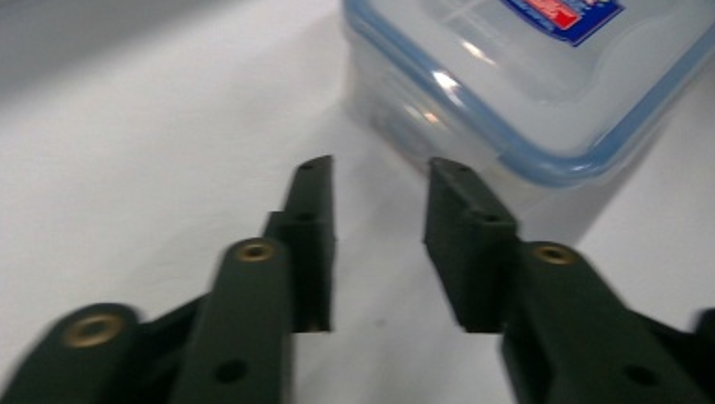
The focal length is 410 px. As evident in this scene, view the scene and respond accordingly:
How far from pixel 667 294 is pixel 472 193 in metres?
0.108

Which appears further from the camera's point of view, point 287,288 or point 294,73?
point 294,73

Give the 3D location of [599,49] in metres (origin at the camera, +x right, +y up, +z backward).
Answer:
(0.071, 0.044, -0.118)

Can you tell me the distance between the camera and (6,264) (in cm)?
11.8

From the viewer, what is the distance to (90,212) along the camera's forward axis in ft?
0.419

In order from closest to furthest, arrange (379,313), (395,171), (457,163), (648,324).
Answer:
(648,324)
(457,163)
(379,313)
(395,171)

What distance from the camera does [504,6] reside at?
0.119 meters

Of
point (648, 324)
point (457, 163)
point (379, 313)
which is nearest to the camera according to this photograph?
point (648, 324)

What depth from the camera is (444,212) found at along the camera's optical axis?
9.4 centimetres

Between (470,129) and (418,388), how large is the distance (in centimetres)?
7.5

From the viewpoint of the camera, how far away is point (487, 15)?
11.6 centimetres

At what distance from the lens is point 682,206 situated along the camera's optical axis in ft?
0.533

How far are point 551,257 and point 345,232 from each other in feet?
0.239

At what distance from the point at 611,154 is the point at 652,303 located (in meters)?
0.071

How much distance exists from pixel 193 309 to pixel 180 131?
93mm

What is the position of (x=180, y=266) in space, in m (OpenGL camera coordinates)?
(-0.055, -0.020, -0.124)

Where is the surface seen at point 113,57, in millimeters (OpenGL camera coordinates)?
(-94, 56, -155)

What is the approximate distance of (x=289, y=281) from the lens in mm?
72

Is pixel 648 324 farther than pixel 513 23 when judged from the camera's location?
No

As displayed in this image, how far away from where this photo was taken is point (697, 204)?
16.4 centimetres

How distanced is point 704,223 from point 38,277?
236 mm

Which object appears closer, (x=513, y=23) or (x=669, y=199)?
(x=513, y=23)

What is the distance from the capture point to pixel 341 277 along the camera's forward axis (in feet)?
0.427
